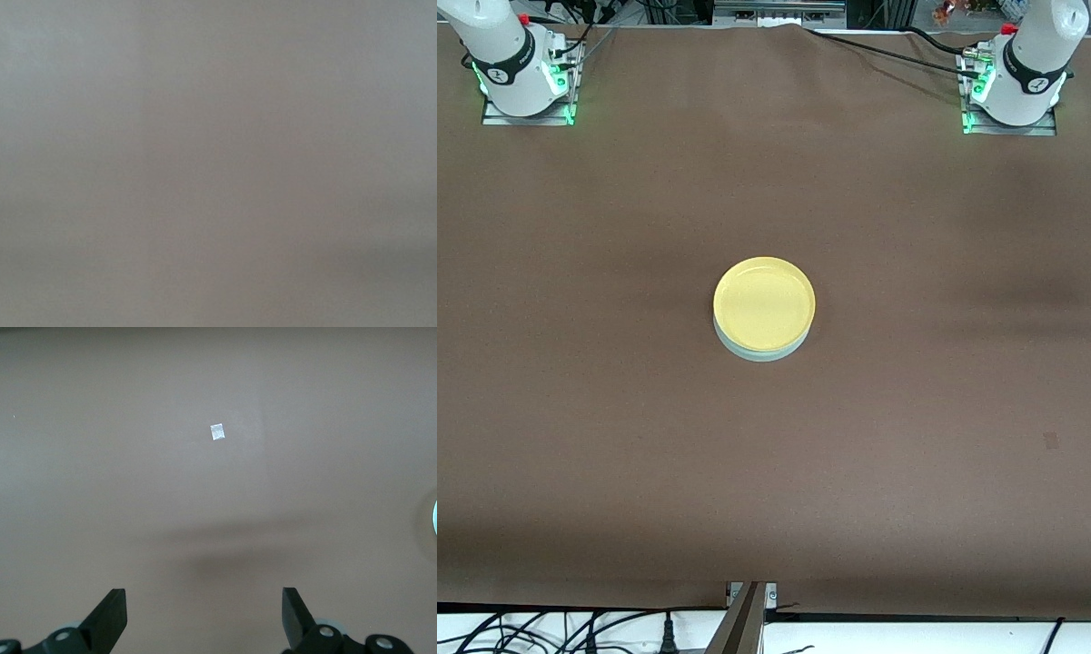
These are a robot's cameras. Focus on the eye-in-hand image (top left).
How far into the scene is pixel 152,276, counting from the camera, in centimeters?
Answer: Around 63.5cm
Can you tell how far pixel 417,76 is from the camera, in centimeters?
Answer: Around 57.9cm
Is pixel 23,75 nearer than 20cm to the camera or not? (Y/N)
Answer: N
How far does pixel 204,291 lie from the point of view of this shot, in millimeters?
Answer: Around 634mm
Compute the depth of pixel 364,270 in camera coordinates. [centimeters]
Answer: Around 61.9cm
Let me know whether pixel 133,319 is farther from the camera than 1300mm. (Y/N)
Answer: N
